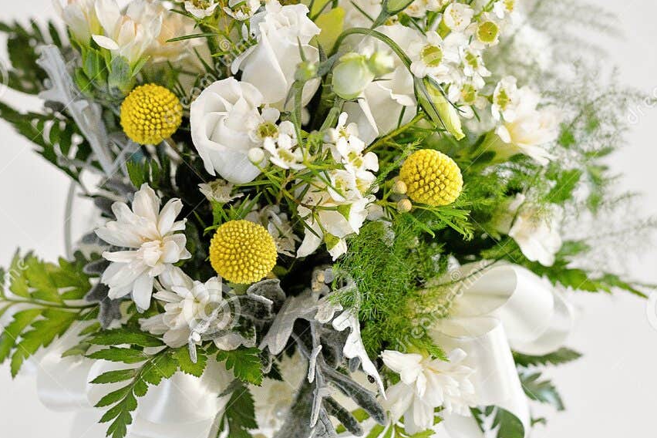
Question: Tell me how far into the scene the white chrysanthemum at [142, 245] sits, measured from the camera.
Answer: 45.4 cm

Question: the spot at [49, 202] vs the white ribbon at [496, 335], which is further away
Answer: the spot at [49, 202]

Question: Camera-to-spot at [237, 322] range?
Answer: 46.9 cm

Question: Measure the straight-line distance from the white ribbon at [496, 335] to the white chrysanthemum at [142, 245].
Answer: 16.1 cm

Question: Report the point-to-point distance between the spot at [442, 76] and the flower bouquet at [309, 182].
Answer: 6.9 cm

